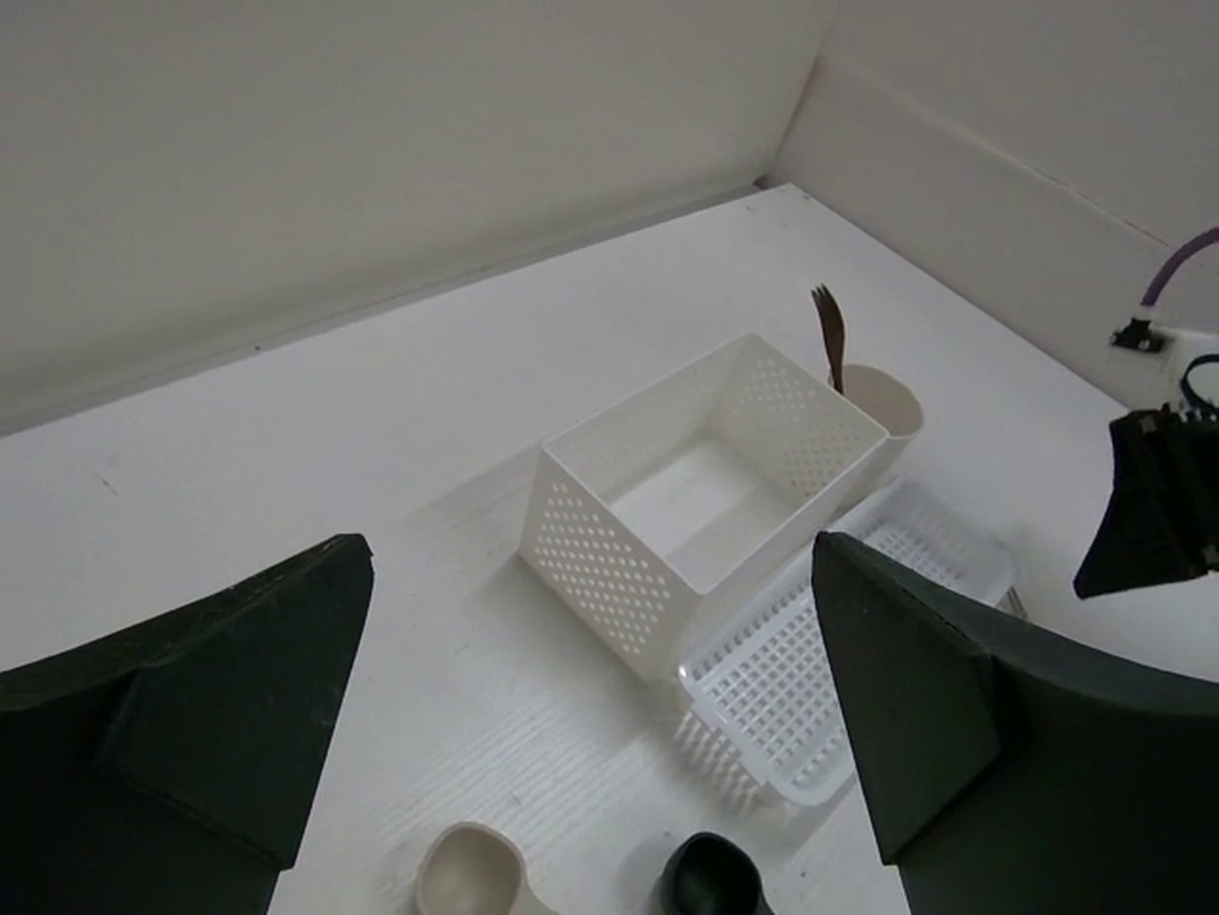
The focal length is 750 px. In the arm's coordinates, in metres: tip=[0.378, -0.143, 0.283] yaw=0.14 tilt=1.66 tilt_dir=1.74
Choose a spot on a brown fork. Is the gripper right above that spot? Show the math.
Brown fork: pixel (827, 305)
Going straight down, the gripper lands at: (477, 906)
Gap right in the picture: about 0.187 m
Gap up in the picture: about 0.349 m
Picture right, in the arm's axes = (cos(yaw), sin(yaw)) = (cos(0.14), sin(0.14)) = (0.990, 0.140)
Picture up, in the arm's axes = (-sin(yaw), cos(yaw)) = (-0.140, 0.990)
Move = gap right * picture right + gap up * picture up = 0.187 * (0.990, 0.140) + 0.349 * (-0.140, 0.990) = (0.136, 0.372) m
Target = tip + move = (0.378, -0.143) + (0.136, 0.372) = (0.514, 0.229) m
Distance to move = sqrt(0.136^2 + 0.372^2) = 0.396 m
Lined up (within 0.02 m)? 0.396 >= 0.02, so no
